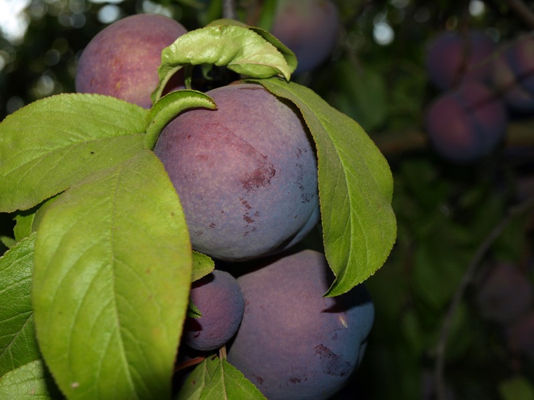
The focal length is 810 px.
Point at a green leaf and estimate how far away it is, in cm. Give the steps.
Pixel: (346, 188)
Endpoints: (310, 90), (372, 272)
Size in the image = √((372 − 310)² + (272 − 90)²) = 192 px
True size ≈ 5.3 cm
Depth = focal length × true size ÷ size in the image = 810 × 5.3 ÷ 192 = 22.4 cm
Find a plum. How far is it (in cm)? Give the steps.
Pixel: (242, 173)
Endpoints: (217, 89), (266, 254)
Size in the image = √((266 − 217)² + (254 − 89)²) = 172 px
True size ≈ 4.8 cm
Depth = focal length × true size ÷ size in the image = 810 × 4.8 ÷ 172 = 22.6 cm
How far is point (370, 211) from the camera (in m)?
0.23
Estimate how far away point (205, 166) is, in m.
0.22
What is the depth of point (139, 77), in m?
0.25
